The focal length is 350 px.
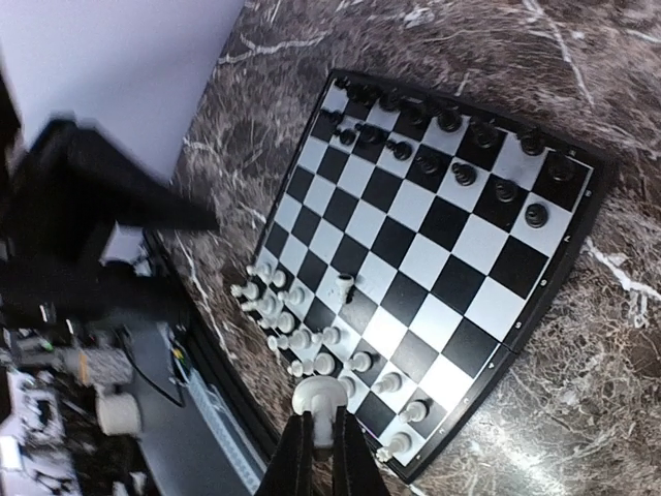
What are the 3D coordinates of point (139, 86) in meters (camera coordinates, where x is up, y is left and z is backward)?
(0.294, 0.328, -0.539)

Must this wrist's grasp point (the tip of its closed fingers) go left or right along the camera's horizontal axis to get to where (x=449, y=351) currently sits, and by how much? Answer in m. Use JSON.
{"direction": "right", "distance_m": 0.090}

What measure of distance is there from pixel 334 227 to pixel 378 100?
0.391 feet

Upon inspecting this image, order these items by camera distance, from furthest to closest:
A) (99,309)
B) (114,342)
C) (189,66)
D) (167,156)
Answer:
(114,342) > (167,156) > (189,66) > (99,309)

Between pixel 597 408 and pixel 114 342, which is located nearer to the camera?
pixel 597 408

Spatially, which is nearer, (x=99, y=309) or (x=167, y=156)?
(x=99, y=309)

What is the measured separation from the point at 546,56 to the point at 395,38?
6.02 inches

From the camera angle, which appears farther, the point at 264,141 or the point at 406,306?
the point at 264,141

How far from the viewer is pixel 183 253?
56.1 cm

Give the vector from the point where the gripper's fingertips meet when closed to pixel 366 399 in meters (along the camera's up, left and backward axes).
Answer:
(-0.073, -0.037, -0.181)

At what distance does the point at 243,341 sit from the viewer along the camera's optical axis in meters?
0.42

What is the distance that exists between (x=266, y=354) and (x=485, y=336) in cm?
25.5

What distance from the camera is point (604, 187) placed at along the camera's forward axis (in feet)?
0.55

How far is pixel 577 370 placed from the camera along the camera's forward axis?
0.18 m

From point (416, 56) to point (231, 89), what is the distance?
12.86 inches

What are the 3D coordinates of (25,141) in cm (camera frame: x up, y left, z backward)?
(19.2, 52.7, -45.8)

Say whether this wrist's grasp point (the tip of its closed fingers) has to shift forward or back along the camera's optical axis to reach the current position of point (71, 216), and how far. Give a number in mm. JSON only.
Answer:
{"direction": "forward", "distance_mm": 42}

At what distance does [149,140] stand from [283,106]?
345 millimetres

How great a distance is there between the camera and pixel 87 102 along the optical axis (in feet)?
1.63

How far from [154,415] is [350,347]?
0.56 meters

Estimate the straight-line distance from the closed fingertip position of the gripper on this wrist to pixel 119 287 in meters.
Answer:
0.09

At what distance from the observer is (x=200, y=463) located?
0.48 meters

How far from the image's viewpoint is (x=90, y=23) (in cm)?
42.7

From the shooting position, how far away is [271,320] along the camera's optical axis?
1.077ft

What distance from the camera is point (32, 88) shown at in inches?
16.55

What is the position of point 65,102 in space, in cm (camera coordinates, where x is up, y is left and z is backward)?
(25.6, 44.8, -47.4)

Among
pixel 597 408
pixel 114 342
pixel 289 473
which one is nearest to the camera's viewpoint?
pixel 289 473
